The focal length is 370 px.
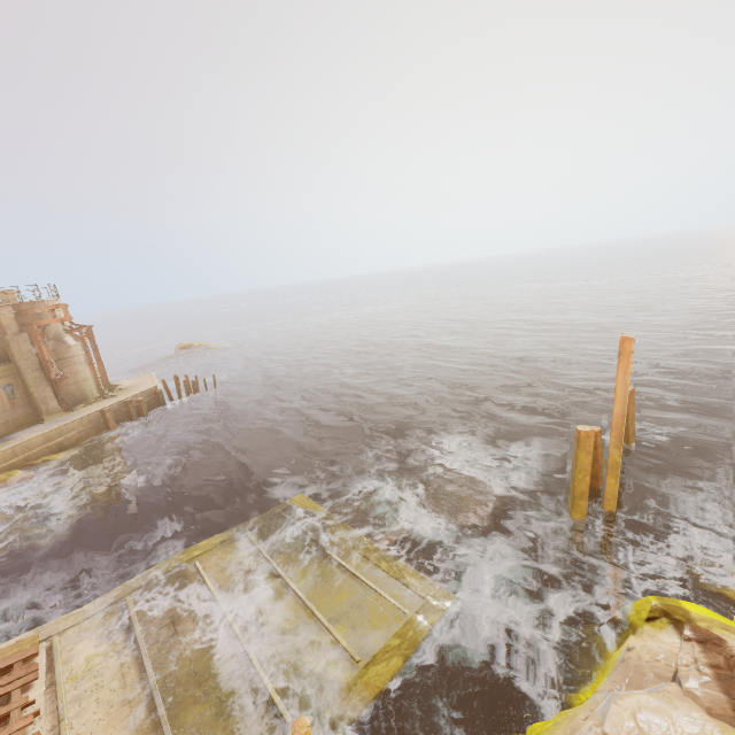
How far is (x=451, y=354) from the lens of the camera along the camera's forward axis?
113ft

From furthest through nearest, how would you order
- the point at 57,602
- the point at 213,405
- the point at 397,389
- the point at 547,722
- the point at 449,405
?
the point at 213,405 → the point at 397,389 → the point at 449,405 → the point at 57,602 → the point at 547,722

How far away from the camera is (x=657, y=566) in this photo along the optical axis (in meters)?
9.74

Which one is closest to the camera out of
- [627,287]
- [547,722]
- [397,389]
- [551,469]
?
[547,722]

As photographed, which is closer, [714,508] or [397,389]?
[714,508]

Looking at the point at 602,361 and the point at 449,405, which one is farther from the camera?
the point at 602,361

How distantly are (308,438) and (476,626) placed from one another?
43.8ft

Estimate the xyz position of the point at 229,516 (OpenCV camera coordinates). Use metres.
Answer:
(-5.45, 5.86, 14.47)

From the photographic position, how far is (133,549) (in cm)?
1317

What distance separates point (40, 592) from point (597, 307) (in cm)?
5654

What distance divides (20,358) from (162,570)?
18.9m

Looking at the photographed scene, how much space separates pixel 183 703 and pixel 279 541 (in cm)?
461

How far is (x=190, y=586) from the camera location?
10008 mm

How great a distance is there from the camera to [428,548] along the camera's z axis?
10.9 meters

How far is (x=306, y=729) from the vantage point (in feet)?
16.6

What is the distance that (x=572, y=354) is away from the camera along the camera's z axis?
29312mm

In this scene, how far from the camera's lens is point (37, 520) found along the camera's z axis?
49.3ft

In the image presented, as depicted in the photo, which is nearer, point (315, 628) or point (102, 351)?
point (315, 628)

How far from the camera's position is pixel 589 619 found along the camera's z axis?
28.3 ft

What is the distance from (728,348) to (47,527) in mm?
40116

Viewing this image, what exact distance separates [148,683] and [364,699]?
175 inches

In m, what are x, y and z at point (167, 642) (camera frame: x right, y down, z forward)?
(-4.59, 6.30, 8.42)

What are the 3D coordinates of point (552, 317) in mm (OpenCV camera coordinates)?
(22884, -6164, 45344)
